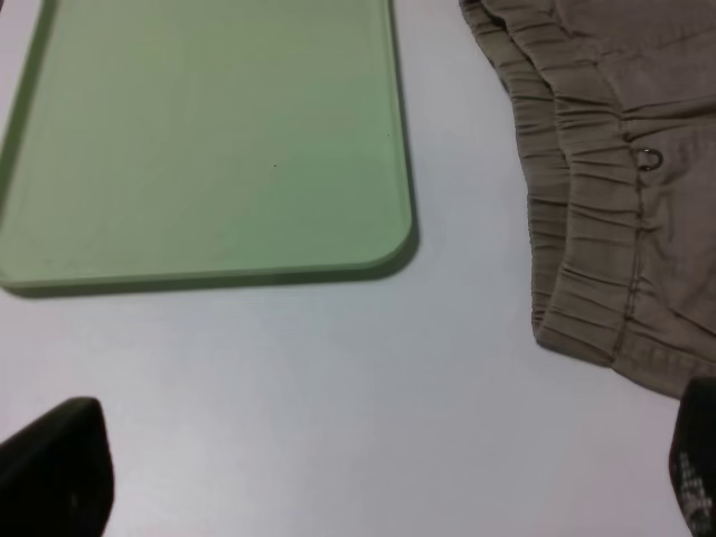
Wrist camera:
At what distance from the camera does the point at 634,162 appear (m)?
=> about 0.399 m
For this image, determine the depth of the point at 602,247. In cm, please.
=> about 38.6 cm
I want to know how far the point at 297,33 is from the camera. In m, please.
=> about 0.510 m
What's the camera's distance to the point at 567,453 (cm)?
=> about 34.4 cm
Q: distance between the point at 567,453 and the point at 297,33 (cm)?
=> about 34.9 cm
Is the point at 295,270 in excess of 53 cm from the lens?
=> no
